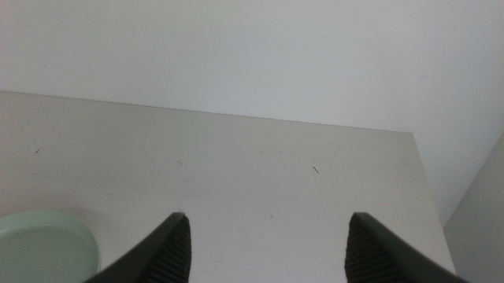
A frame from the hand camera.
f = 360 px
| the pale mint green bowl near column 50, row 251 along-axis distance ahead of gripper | 25.7 cm. |
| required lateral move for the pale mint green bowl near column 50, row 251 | Left. |
